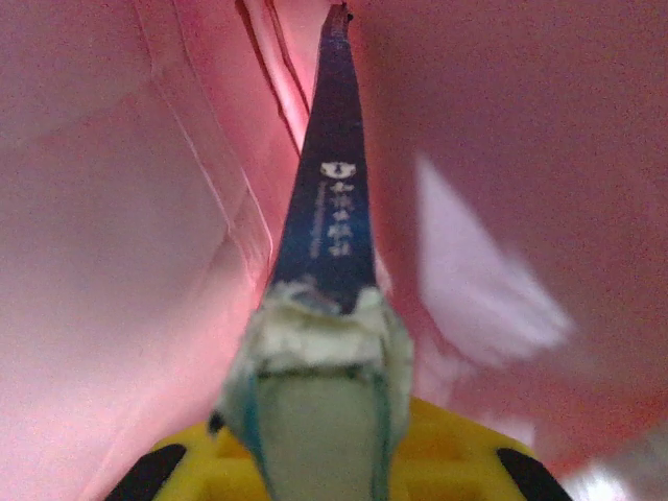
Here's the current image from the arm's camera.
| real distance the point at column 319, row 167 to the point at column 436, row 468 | 5cm |
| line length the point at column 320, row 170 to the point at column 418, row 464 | 5cm |
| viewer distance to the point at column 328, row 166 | 7cm |
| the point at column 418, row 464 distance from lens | 6cm |
